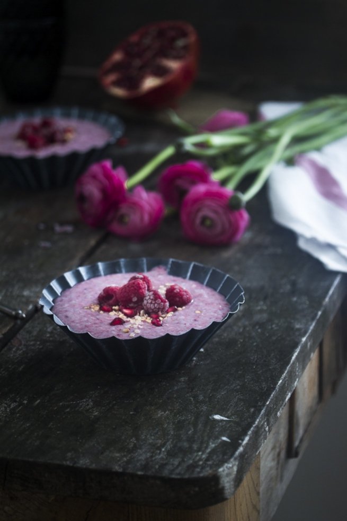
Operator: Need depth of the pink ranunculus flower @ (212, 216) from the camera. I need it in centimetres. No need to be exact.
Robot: 84 cm.
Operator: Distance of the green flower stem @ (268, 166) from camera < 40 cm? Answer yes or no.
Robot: No.
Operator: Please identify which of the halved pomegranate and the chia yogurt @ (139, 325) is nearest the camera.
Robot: The chia yogurt.
